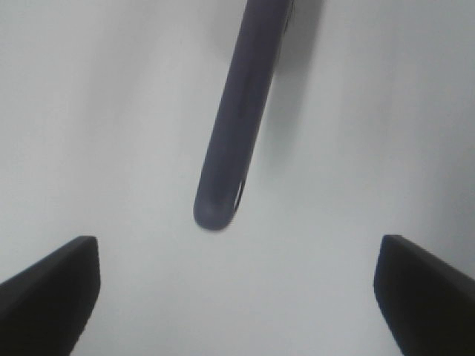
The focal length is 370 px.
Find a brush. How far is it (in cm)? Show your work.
Location: (245, 111)
Endpoints: (219, 106), (261, 118)
Span in the image = sqrt((261 - 219)^2 + (118 - 106)^2) = 44 px
Actual span: about 2.7 cm
Depth = focal length * actual span / span in the image = 370 * 2.7 / 44 = 22.7 cm
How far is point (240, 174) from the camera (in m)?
0.224
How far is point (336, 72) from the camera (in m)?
0.344
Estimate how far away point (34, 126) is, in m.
0.361
